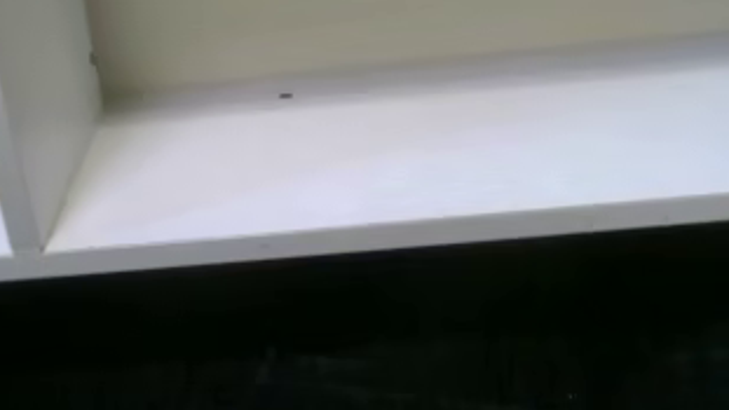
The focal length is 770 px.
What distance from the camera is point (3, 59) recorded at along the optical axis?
266mm

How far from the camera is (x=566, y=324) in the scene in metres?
0.400

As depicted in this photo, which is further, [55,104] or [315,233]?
[55,104]

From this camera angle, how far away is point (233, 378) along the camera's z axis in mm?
362

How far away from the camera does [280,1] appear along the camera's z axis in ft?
1.457

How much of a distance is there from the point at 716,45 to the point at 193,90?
30.1cm

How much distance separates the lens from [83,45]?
0.398 m

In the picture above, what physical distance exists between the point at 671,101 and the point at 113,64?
0.986ft

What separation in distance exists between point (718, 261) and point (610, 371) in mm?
121

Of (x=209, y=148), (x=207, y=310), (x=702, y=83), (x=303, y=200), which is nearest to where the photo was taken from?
(x=303, y=200)

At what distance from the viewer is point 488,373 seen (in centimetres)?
36.8

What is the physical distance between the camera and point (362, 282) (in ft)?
1.437

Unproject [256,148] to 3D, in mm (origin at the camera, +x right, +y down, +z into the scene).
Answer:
(-54, -28, 380)

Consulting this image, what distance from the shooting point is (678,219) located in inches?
12.85

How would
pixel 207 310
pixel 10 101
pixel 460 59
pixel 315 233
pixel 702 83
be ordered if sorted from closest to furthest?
pixel 10 101, pixel 315 233, pixel 207 310, pixel 702 83, pixel 460 59

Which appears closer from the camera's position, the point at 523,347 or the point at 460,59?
the point at 523,347

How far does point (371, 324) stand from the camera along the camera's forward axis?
0.401 meters

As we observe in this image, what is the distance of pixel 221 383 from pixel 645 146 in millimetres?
219

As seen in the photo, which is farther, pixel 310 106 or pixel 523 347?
pixel 310 106

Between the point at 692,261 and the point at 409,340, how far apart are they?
0.553 feet

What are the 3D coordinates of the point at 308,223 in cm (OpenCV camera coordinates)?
(-2.3, 0.8, 31.0)

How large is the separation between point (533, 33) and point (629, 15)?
54 mm

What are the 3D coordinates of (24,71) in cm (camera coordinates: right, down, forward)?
(-13.6, -5.4, 29.1)
